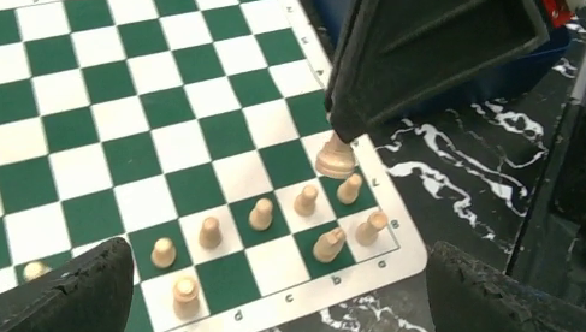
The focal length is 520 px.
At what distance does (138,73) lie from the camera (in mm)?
422

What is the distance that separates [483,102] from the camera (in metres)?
0.48

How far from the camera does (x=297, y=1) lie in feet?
1.61

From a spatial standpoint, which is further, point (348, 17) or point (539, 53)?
point (539, 53)

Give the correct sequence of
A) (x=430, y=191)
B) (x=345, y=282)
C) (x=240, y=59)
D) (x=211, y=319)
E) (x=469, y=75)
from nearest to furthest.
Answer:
1. (x=469, y=75)
2. (x=211, y=319)
3. (x=345, y=282)
4. (x=430, y=191)
5. (x=240, y=59)

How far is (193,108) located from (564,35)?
32.8cm

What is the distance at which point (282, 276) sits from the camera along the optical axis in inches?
14.27

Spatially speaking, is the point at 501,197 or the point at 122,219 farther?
the point at 501,197

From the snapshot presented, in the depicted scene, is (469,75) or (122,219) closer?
(469,75)

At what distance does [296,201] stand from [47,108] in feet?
0.66

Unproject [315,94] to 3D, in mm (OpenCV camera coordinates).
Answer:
(19, -60, 443)

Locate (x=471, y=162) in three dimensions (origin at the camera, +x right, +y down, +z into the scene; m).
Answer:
(0.151, -0.002, 0.442)

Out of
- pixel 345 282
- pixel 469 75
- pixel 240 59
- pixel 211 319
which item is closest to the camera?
pixel 469 75

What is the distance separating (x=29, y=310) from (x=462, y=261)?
0.301 ft

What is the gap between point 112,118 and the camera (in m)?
0.40

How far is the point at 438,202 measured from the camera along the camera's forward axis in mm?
416

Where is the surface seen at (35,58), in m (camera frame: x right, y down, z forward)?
(-0.204, -0.085, 0.411)

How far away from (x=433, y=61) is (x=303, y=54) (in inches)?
10.92

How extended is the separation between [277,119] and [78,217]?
0.17 meters

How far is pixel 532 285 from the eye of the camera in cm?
39.8

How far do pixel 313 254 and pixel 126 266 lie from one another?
244mm

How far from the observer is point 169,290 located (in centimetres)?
34.4

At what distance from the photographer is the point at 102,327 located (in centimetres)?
12.1
